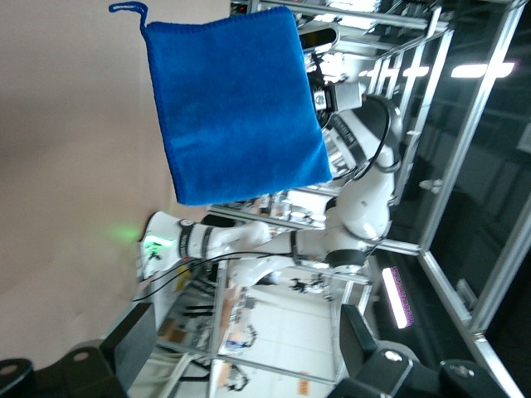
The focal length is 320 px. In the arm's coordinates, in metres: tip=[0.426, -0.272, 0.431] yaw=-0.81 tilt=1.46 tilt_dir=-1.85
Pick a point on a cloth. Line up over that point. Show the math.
Cloth: pixel (242, 137)
Going straight down, the gripper lands: left of the image
Error right in the image ≈ 0.092 m
Error up in the image ≈ 0.031 m
Image right, in the arm's axes = (cos(yaw), sin(yaw)) = (cos(-0.81), sin(-0.81)) = (0.689, -0.724)
Image up, in the arm's axes = (-sin(yaw), cos(yaw)) = (0.724, 0.689)
Move = error right × image right + error up × image up = 0.092 × (0.689, -0.724) + 0.031 × (0.724, 0.689) = (0.086, -0.045) m
Goal = tip + move = (0.426, -0.272) + (0.086, -0.045) = (0.512, -0.317) m
Distance to move = √(0.086² + (-0.045)²) = 0.097 m
Lined up already (within 0.02 m)? 0.097 ≥ 0.02, so no
